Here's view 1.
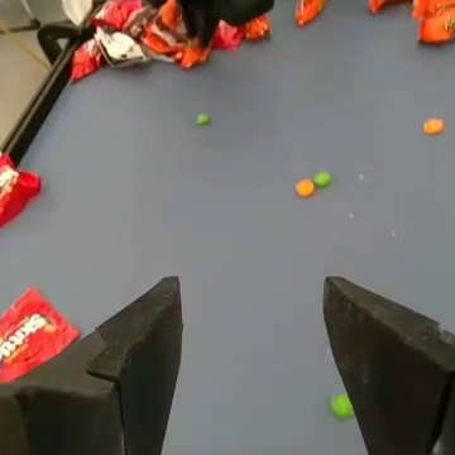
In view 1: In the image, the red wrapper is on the left.
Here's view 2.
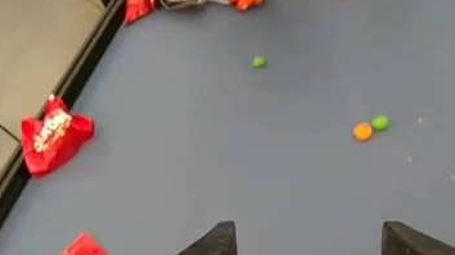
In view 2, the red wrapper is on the left.
